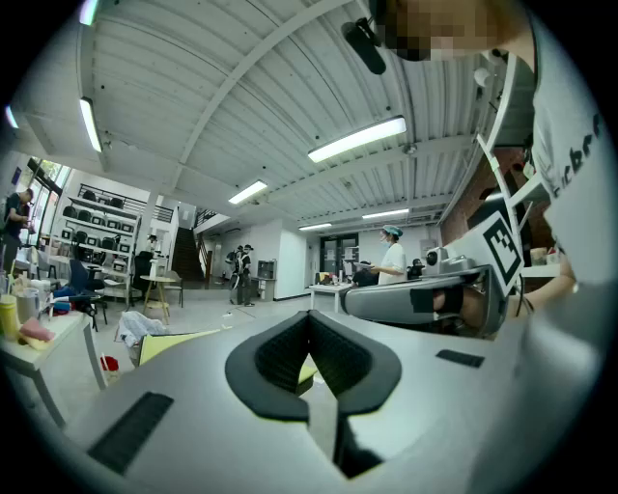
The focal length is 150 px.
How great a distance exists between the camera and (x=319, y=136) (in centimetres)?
180.3

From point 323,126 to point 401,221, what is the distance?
419.0 cm

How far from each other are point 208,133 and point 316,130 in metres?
1.58

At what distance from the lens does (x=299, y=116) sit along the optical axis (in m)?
1.49

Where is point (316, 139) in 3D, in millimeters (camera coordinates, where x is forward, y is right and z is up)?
(1854, 148, 1487)

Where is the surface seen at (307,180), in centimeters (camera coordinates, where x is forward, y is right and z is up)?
(275.7, 3.0, 120.7)

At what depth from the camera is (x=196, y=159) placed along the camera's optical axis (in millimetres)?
2081

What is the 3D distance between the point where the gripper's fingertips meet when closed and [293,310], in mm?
3740

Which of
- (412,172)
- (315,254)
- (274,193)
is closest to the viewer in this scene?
(412,172)

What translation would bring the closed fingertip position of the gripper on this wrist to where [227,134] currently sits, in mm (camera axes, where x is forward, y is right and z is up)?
(1575, -1156, 1621)

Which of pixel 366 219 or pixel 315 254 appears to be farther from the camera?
pixel 315 254

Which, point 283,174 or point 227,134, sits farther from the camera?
point 283,174

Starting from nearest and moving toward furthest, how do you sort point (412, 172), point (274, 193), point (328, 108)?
1. point (328, 108)
2. point (412, 172)
3. point (274, 193)

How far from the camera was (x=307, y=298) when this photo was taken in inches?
193.28

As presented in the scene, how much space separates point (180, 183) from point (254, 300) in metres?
3.75

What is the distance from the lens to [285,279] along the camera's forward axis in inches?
185.44

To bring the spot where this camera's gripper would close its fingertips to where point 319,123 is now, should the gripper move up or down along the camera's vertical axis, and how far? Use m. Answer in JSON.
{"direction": "up", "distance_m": 1.598}

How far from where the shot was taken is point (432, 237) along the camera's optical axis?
398.1cm

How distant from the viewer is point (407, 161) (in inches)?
72.73

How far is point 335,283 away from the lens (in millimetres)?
3096

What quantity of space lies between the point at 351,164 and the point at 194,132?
242.9cm

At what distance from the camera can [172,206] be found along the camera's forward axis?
21.203ft

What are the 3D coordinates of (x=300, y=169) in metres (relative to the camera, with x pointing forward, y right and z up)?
(2.555, -0.098, 1.356)

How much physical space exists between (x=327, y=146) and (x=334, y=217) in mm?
3055

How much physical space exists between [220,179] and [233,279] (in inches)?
98.51

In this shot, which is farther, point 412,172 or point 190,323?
point 412,172

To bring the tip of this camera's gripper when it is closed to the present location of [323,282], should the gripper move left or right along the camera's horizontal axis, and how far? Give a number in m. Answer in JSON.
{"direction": "right", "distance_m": 0.364}
